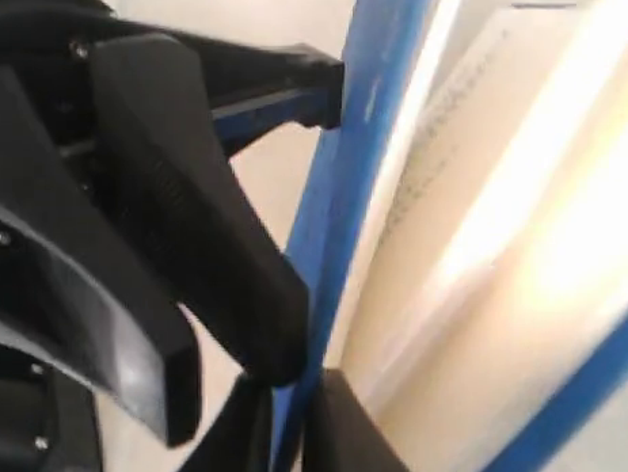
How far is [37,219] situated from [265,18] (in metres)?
0.384

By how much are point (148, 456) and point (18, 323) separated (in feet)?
0.916

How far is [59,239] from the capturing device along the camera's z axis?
10.7 centimetres

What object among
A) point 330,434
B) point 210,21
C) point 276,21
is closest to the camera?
point 330,434

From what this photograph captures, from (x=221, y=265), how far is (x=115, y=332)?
0.84 inches

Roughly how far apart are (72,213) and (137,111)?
0.091 feet

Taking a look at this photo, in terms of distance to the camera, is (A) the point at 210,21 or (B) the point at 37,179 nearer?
(B) the point at 37,179

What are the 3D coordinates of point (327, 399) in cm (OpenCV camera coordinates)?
(0.2, 2.5, 10.4)

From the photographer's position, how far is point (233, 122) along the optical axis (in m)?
0.160

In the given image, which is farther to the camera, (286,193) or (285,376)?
(286,193)

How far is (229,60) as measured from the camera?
6.43 inches

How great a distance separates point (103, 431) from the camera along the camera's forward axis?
0.444 metres

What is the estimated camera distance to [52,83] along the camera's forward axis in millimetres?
150

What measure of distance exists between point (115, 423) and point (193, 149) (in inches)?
13.99

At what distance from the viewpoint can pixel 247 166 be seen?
411mm

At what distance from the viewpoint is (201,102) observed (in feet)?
0.442

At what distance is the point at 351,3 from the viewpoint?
37.9 cm

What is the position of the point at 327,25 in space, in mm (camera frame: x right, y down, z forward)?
(8, -123, 391)

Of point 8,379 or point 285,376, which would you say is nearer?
point 285,376

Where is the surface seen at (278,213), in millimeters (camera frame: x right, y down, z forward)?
(-19, -12, 366)

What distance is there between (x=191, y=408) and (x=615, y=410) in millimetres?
137

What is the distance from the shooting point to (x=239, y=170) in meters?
0.418

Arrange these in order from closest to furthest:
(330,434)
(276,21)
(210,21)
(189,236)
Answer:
(330,434), (189,236), (276,21), (210,21)
